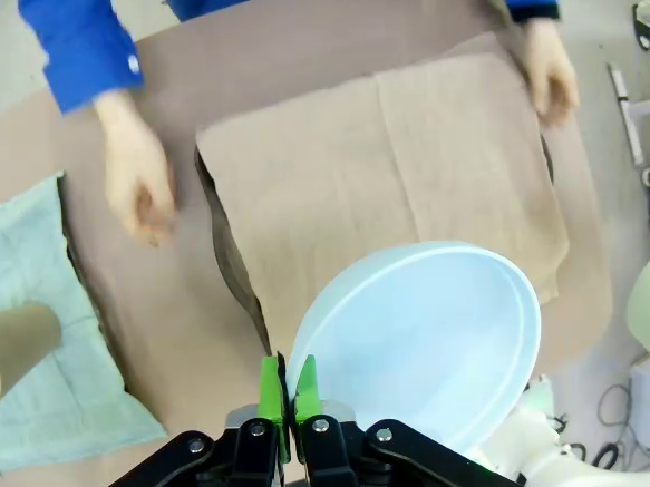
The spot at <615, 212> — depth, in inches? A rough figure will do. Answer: About 60 inches.
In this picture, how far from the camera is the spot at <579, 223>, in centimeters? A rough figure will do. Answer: About 50 centimeters.
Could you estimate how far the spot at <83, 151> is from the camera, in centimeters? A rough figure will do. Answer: About 41 centimeters.
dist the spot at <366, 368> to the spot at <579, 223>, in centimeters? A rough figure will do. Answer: About 50 centimeters.
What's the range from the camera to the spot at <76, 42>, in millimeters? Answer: About 322 millimeters.
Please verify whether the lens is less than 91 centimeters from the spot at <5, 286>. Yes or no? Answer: Yes.
